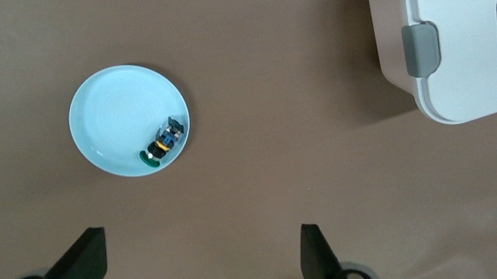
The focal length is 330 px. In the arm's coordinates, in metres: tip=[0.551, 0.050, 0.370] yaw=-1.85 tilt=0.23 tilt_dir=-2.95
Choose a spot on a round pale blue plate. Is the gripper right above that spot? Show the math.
Round pale blue plate: at (119, 107)
Spot straight below the gripper: (194, 77)
Error right in the image ≈ -0.121 m
Error up in the image ≈ -0.044 m
Image right, in the arm's axes = (cos(yaw), sin(yaw)) = (cos(-1.85), sin(-1.85)) = (-0.276, -0.961)
Image up, in the arm's axes = (-sin(yaw), cos(yaw)) = (0.961, -0.276)
Move = error right × image right + error up × image up = -0.121 × (-0.276, -0.961) + (-0.044) × (0.961, -0.276) = (-0.009, 0.128) m
Goal = tip + move = (0.551, 0.050) + (-0.009, 0.128) = (0.542, 0.178) m
Distance to move = √((-0.009)² + 0.128²) = 0.128 m
Lined up (within 0.02 m)? 0.128 ≥ 0.02, so no
